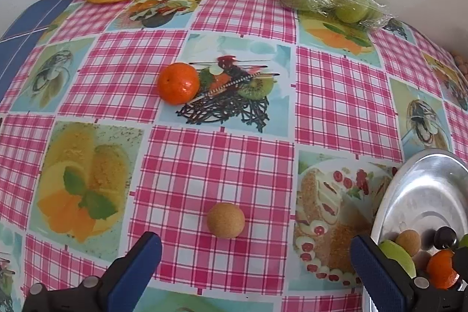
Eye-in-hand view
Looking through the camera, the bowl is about 19.0 cm away.
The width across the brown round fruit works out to 2.7 cm.
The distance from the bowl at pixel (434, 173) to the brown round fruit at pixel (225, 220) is 22.4 cm.
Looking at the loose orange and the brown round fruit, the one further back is the loose orange.
